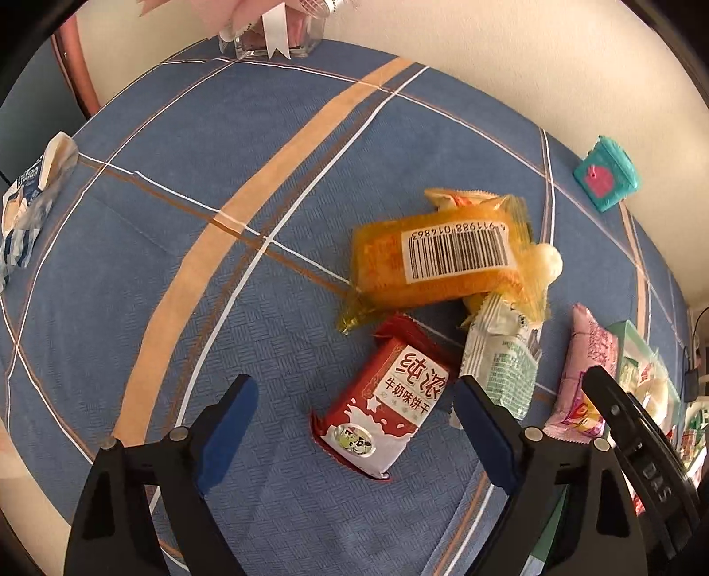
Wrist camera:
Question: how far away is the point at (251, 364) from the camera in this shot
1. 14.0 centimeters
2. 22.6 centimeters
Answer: 1. 14.0 centimeters

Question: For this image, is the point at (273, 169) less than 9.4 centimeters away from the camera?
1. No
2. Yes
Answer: 1. No

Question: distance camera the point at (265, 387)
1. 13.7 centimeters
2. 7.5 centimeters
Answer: 1. 13.7 centimeters

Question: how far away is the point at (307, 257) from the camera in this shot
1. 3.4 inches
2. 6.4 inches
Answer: 2. 6.4 inches

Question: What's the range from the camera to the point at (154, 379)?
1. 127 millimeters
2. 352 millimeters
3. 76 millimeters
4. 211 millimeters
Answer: 1. 127 millimeters

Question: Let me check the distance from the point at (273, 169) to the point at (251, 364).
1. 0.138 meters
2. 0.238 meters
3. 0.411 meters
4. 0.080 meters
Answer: 1. 0.138 meters

